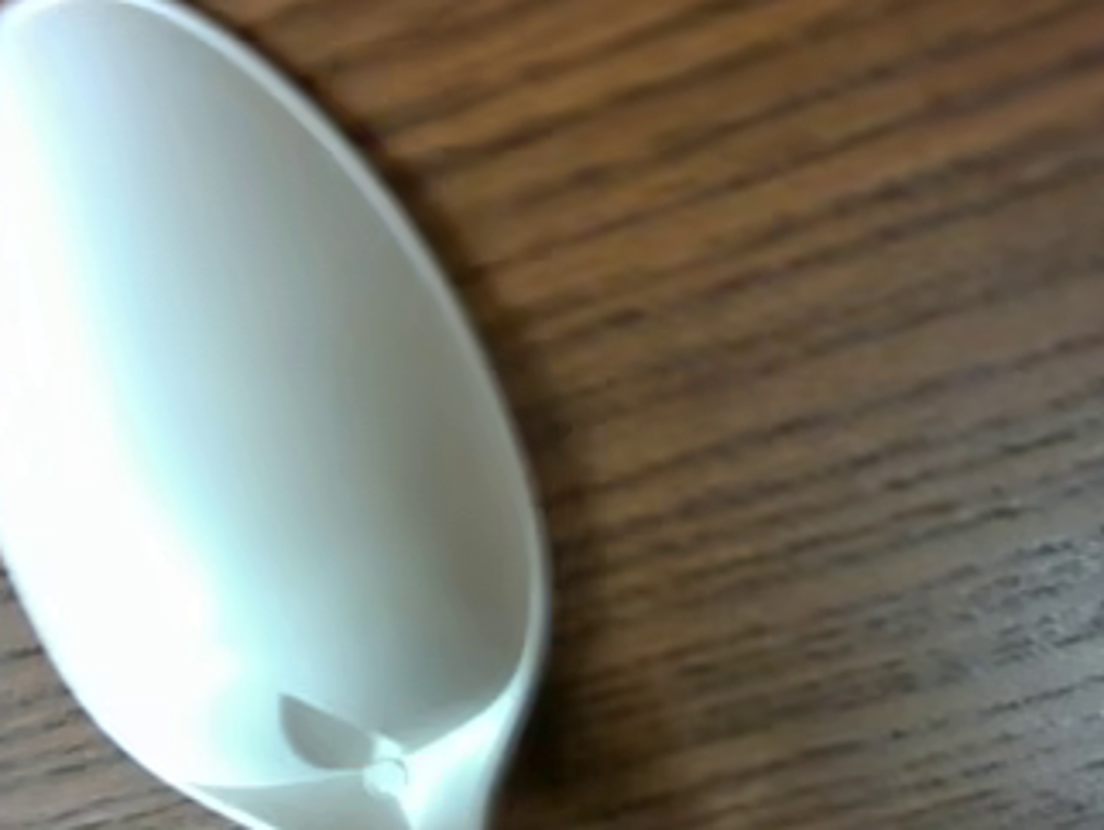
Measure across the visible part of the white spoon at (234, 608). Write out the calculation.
Real span ~ 3.8 cm
Opposite edges: (62, 677), (530, 490)
Span in pixels = sqrt((530 - 62)**2 + (677 - 490)**2) = 504 px
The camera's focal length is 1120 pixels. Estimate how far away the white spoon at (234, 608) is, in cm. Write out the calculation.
Depth = focal length * real span / span in pixels = 1120 * 3.8 / 504 = 8.4 cm
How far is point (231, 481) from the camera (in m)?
0.078
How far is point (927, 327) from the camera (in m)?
0.077
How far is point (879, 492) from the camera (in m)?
0.081
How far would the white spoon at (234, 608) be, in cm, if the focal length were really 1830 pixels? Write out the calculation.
Depth = focal length * real span / span in pixels = 1830 * 3.8 / 504 = 13.8 cm
